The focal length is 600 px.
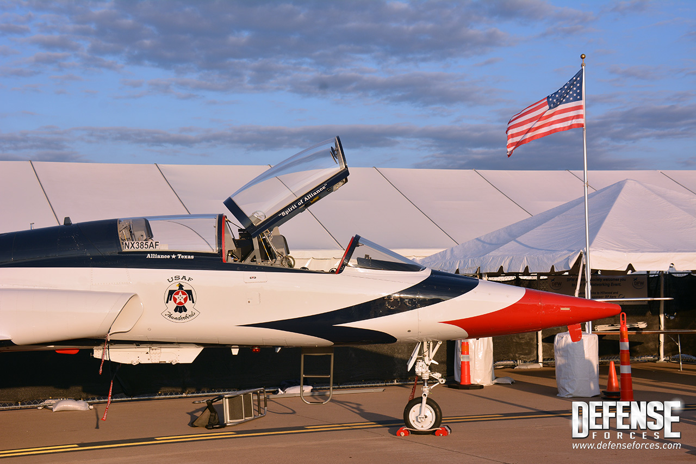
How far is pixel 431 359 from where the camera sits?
7875 mm

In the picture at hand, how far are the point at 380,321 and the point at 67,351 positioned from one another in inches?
169

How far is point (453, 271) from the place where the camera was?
1350 centimetres

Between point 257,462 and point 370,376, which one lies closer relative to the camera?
point 257,462

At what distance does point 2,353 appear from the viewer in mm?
10898

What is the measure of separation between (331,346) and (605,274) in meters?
8.65

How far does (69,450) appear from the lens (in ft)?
24.5

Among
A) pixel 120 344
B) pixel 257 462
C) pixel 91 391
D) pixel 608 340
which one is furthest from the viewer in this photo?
pixel 608 340

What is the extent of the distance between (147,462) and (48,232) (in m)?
3.26

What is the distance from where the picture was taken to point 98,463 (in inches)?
265

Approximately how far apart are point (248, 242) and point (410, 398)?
10.1ft

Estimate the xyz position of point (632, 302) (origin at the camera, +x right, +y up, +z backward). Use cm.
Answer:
(737, -183, -1548)

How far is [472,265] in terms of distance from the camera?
1299cm

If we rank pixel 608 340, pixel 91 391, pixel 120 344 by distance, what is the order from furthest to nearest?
pixel 608 340
pixel 91 391
pixel 120 344

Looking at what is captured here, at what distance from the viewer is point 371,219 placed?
1716cm

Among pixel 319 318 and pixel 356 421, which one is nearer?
pixel 319 318

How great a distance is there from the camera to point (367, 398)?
11.0 meters

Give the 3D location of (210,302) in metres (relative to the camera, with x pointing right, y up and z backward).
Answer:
(-1.71, -0.88, -7.45)

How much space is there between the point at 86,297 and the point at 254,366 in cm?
546

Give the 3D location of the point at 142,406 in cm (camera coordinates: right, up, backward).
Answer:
(-369, -312, -1073)

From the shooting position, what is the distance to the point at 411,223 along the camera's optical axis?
17.2 metres

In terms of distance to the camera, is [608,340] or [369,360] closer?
[369,360]

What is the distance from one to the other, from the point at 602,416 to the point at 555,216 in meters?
6.54
